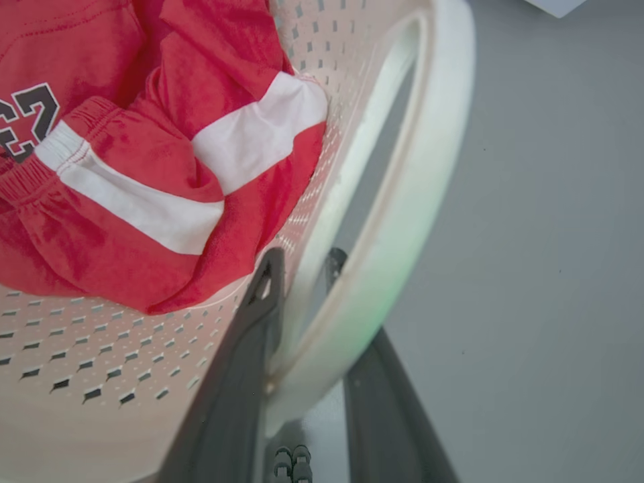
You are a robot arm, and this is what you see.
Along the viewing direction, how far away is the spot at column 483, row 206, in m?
0.247
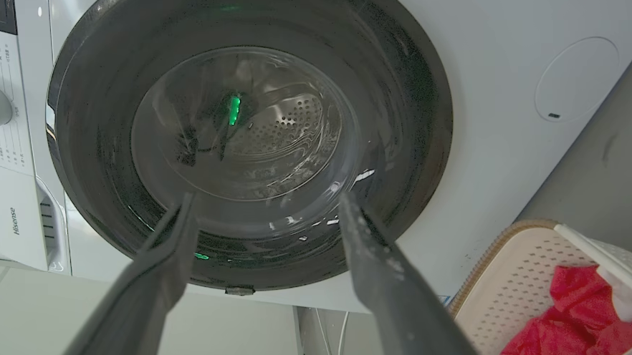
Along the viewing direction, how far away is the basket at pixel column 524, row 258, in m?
0.513
